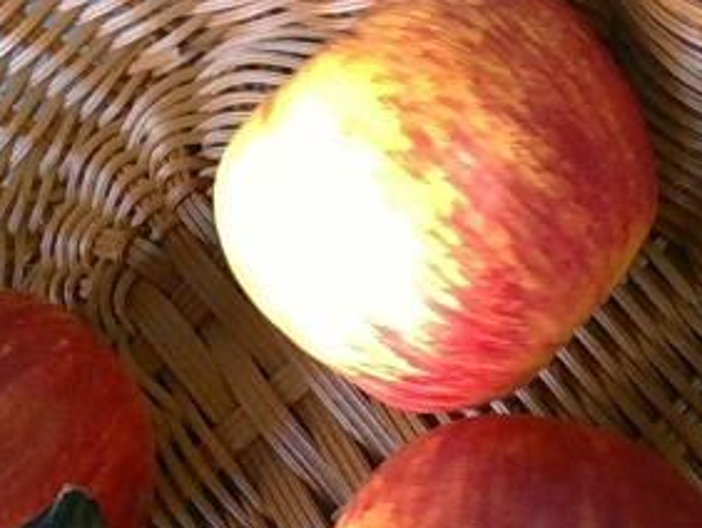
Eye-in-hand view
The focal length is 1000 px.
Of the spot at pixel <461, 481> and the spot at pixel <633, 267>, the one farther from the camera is the spot at pixel <633, 267>.
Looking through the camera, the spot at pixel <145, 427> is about 216mm away.
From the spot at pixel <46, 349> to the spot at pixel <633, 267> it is 119mm.
